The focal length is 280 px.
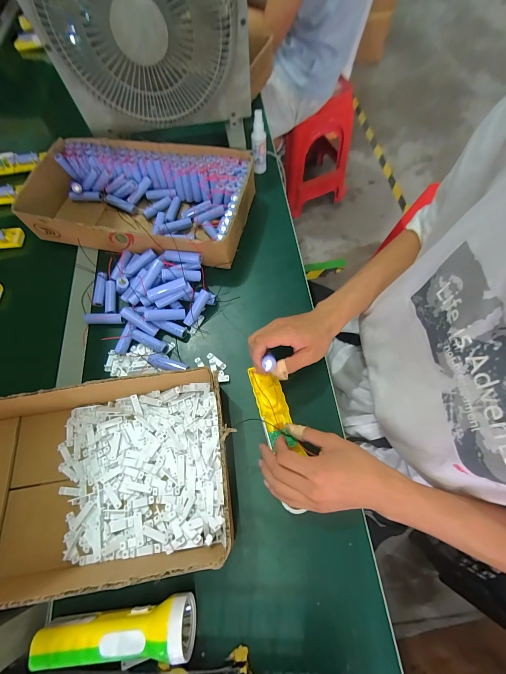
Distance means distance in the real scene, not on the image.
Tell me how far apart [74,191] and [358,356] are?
66.8 centimetres

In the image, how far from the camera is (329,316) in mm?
406

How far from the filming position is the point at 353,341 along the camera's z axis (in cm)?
54.0

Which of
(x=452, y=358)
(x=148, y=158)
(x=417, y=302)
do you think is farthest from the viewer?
(x=148, y=158)

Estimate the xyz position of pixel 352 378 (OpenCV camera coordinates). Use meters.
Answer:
(0.188, 0.077, 0.517)

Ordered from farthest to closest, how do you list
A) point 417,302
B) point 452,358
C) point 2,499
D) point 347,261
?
1. point 347,261
2. point 2,499
3. point 417,302
4. point 452,358

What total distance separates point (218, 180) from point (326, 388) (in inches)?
16.62

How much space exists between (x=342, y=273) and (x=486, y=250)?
3.927ft

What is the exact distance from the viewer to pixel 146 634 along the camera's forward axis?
0.285 metres

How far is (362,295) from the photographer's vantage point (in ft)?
1.363

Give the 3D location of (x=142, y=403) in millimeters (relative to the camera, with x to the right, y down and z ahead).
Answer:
(-165, 99, 409)

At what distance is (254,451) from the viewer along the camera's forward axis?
1.285 ft

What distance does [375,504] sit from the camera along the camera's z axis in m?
0.306

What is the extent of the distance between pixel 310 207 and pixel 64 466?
5.202 feet

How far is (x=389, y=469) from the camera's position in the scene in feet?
1.035

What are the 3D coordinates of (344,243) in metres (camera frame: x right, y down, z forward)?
(0.496, -0.507, 1.492)

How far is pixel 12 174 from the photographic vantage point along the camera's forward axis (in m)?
0.658

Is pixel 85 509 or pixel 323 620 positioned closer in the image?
pixel 323 620

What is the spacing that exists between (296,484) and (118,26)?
27.07 inches

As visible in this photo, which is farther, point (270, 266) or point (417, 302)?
point (270, 266)

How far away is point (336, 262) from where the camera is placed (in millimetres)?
1416

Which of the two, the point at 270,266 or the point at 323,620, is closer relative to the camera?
the point at 323,620

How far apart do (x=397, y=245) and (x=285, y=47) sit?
1041mm
